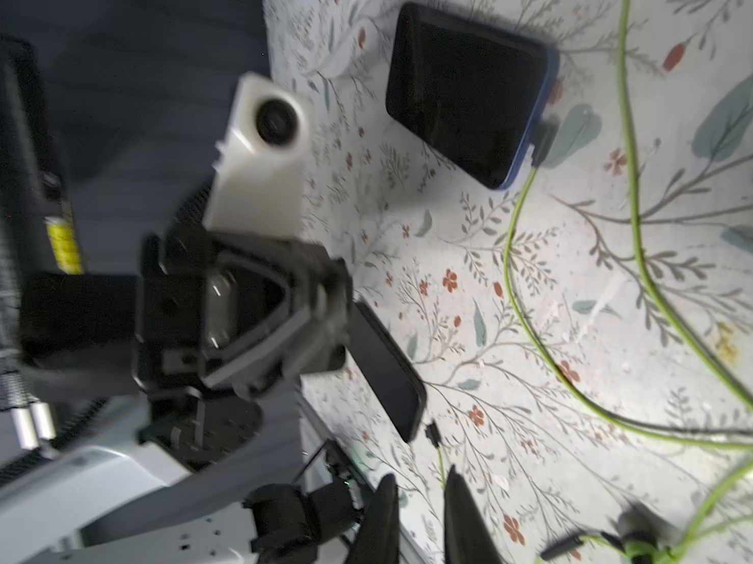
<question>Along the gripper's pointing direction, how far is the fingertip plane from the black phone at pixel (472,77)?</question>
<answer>I'd say 17.7 cm.</answer>
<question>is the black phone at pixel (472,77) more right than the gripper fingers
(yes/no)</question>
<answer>Yes.</answer>
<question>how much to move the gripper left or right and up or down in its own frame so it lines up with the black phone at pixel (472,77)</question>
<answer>It's 2.6 cm to the right and 10.7 cm up in the gripper's frame.</answer>
